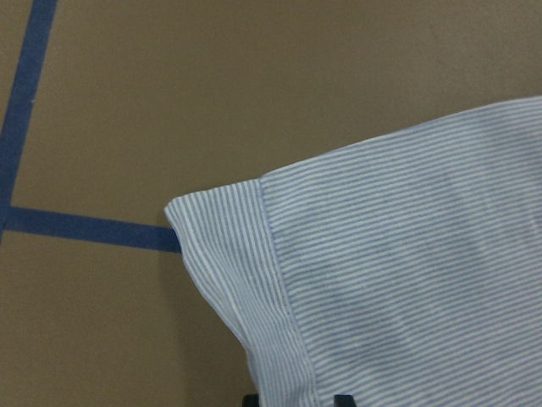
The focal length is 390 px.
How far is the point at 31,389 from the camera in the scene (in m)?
0.152

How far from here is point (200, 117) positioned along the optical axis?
176mm

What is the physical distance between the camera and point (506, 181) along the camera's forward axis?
191mm

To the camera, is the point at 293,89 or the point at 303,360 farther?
the point at 293,89

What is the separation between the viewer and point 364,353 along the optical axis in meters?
0.168

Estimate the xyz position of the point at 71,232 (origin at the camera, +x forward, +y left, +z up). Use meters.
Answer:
(0.162, 0.082, -0.011)

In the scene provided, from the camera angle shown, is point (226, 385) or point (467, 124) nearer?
point (226, 385)

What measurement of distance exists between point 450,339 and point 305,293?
70mm

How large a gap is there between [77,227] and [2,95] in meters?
0.065

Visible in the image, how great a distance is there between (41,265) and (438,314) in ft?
0.558

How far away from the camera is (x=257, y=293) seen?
0.162m

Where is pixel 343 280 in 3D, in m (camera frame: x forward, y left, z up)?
(0.171, -0.031, -0.032)

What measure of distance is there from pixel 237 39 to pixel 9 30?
0.099m

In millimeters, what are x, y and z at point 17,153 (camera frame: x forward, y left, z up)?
(163, 106, 22)

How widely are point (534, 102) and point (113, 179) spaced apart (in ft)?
0.680

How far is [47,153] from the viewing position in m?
0.164

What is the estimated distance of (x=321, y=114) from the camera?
0.184 metres

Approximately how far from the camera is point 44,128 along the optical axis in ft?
0.544

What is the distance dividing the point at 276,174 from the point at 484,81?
0.118 m

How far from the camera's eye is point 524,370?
178 millimetres
